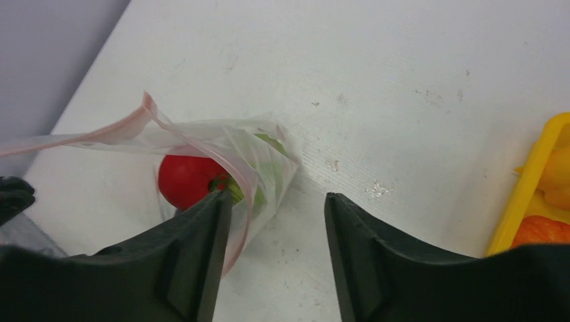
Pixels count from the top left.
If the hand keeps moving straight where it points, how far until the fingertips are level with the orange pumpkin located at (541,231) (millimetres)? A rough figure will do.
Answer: Around 48 mm to go.
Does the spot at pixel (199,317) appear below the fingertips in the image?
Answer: Yes.
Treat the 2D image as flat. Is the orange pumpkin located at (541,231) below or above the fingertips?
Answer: In the 2D image, the orange pumpkin located at (541,231) is below the fingertips.
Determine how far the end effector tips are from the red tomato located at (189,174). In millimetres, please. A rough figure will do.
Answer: Around 180 mm, I'd say.
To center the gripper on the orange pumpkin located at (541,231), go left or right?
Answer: Right, as far as I can tell.
